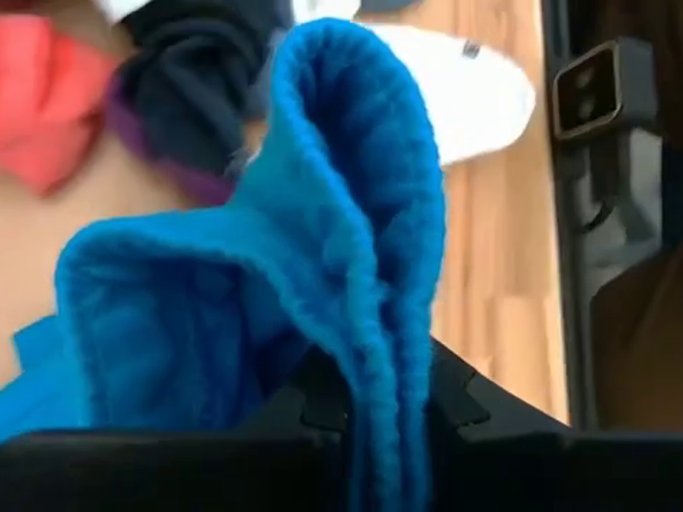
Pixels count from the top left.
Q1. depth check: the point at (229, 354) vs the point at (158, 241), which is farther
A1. The point at (229, 354)

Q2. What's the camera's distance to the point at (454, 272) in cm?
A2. 27.6cm

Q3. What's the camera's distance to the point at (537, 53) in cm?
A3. 31.1cm

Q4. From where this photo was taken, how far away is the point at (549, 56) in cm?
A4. 31.3cm

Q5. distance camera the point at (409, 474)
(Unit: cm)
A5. 7.0cm

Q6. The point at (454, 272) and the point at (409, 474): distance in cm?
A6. 21.5cm

